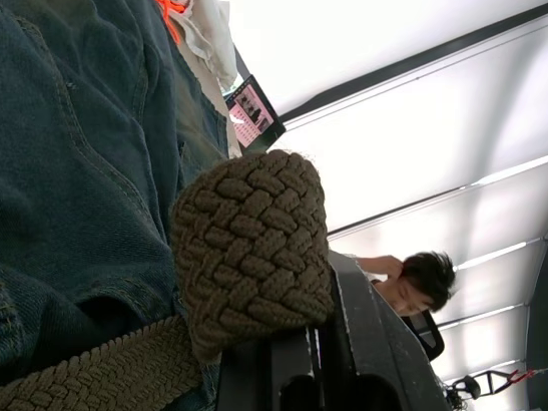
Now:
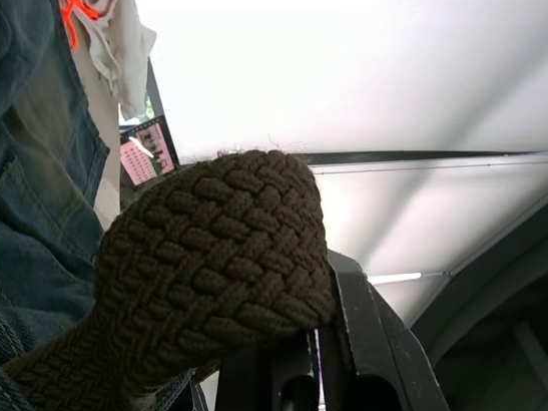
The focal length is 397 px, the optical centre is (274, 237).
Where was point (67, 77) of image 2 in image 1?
[183, 70]
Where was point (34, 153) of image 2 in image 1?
[189, 136]
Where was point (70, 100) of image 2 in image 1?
[191, 88]
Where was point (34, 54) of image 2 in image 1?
[167, 62]
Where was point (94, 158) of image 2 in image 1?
[218, 129]
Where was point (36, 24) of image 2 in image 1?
[159, 39]
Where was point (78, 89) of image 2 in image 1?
[192, 77]
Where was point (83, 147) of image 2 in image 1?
[209, 123]
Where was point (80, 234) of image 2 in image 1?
hidden
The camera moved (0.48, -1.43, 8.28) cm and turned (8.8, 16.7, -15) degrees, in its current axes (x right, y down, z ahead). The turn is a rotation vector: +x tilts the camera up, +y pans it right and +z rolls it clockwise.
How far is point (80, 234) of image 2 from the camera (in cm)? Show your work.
Same point in image 1: hidden, so can't triangulate
Depth ≈ 39.8 cm
